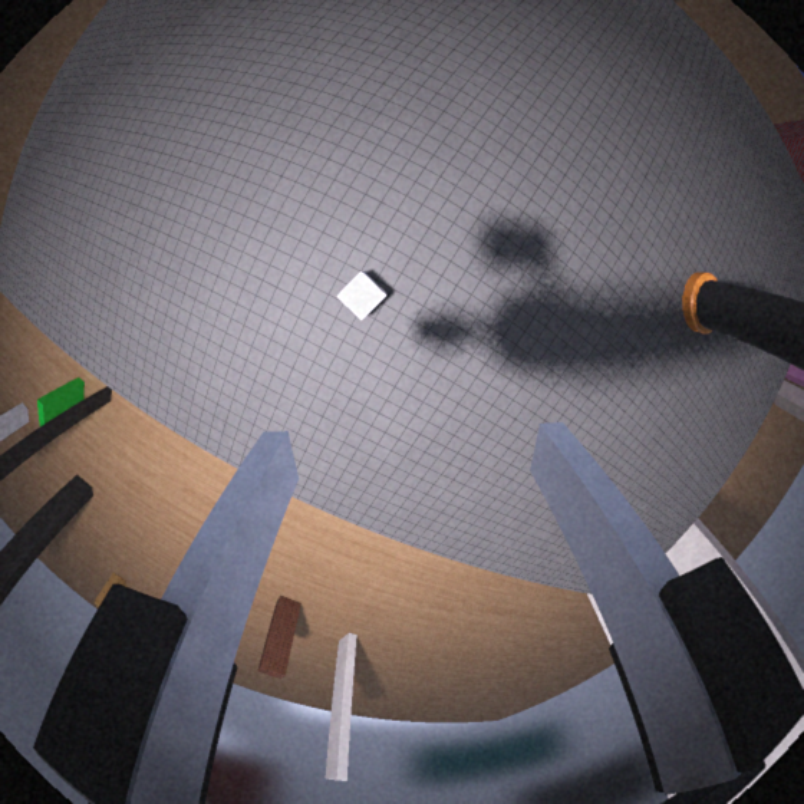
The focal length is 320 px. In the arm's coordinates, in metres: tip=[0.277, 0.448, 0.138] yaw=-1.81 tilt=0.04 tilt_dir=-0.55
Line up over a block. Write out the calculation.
Block: pixel (362, 295)
Where the gripper would land: (402, 334)
Error right in the picture ≈ -0.037 m
Error up in the picture ≈ 0.047 m
Picture right, in the arm's axes = (cos(yaw), sin(yaw)) = (cos(-1.81), sin(-1.81)) = (-0.237, -0.972)
Picture up, in the arm's axes = (-sin(yaw), cos(yaw)) = (0.972, -0.237)
Move = error right · picture right + error up · picture up = -0.037 · (-0.237, -0.972) + 0.047 · (0.972, -0.237) = (0.054, 0.025) m
Goal = tip + move = (0.277, 0.448) + (0.054, 0.025) = (0.331, 0.473) m
Distance to move = √(0.054² + 0.025²) = 0.060 m
Lined up already (within 0.02 m)? 0.060 ≥ 0.02, so no
